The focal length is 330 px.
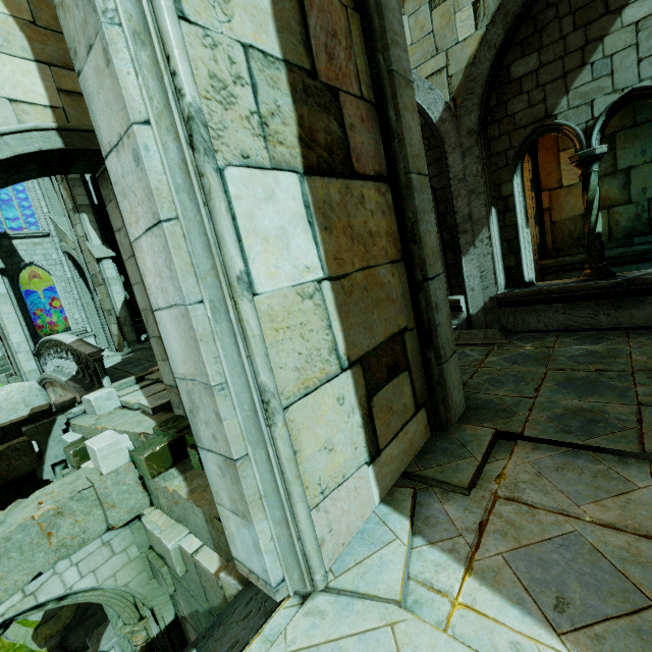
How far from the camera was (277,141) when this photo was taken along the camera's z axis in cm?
195

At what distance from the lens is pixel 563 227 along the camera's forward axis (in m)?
7.91

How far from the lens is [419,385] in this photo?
315 cm

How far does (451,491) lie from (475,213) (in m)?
4.75

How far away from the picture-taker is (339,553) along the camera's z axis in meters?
2.17

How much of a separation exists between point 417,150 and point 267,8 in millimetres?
1655

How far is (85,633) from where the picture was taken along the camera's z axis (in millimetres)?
14203

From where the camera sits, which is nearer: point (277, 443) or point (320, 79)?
point (277, 443)

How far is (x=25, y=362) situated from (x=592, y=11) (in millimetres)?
19976

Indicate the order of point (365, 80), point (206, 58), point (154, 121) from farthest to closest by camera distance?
point (365, 80) > point (206, 58) > point (154, 121)

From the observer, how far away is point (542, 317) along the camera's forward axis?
5336mm

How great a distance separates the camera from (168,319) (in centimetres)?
181

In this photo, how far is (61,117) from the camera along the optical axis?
4551 mm

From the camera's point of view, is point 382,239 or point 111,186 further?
point 111,186

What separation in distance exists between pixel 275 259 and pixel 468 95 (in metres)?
5.36

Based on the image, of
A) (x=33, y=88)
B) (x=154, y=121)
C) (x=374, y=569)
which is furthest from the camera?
(x=33, y=88)

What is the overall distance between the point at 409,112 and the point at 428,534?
11.3 feet

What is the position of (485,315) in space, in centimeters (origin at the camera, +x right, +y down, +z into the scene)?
(293, -20, 600)

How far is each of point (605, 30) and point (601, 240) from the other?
2.67 m

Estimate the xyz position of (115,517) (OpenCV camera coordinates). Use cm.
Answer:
(-295, 268, 457)

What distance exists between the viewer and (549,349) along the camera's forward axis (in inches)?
185

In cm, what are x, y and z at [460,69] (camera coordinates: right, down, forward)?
(218, -413, 525)

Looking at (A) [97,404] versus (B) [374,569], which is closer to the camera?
(B) [374,569]
